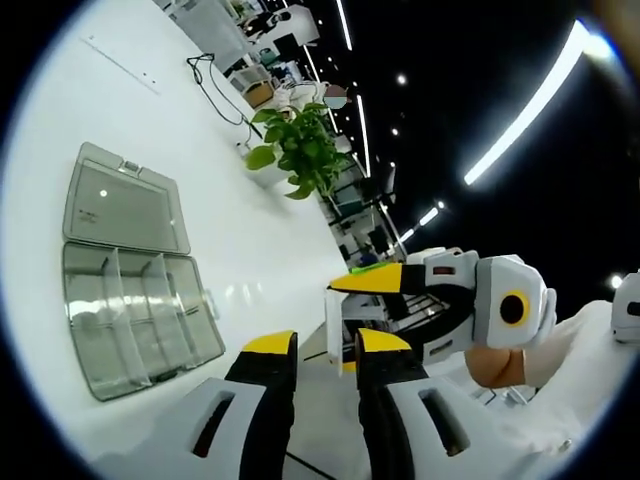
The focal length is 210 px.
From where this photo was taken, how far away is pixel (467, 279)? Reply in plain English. The depth of pixel (467, 279) is 14.4 cm.
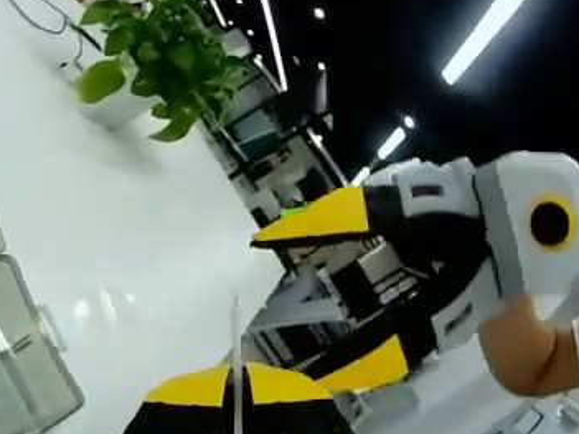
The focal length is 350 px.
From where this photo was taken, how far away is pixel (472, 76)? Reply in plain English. The depth of pixel (472, 76) is 283.5 cm.
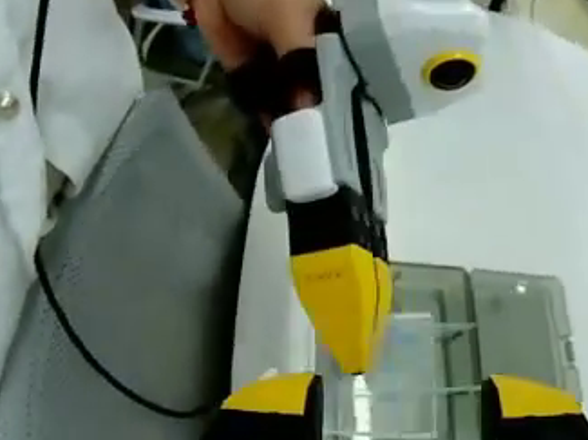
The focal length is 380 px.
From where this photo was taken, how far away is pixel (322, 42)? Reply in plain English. The depth of pixel (322, 42) is 14.1 cm.
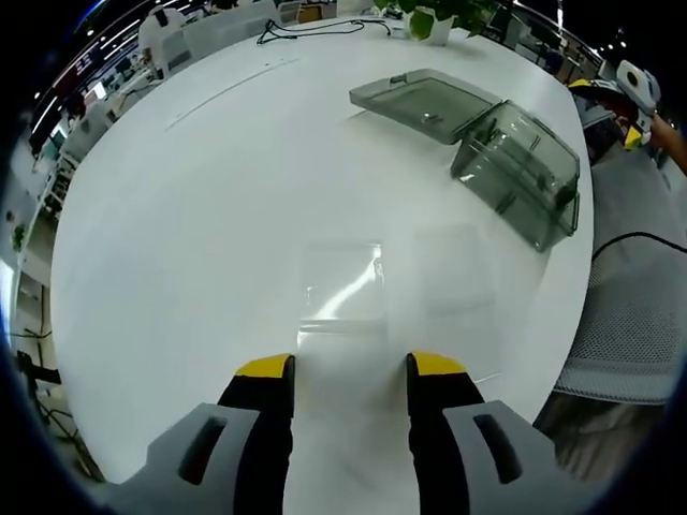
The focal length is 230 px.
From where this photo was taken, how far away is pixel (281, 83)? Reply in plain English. The depth of pixel (281, 83) is 25.4 cm.
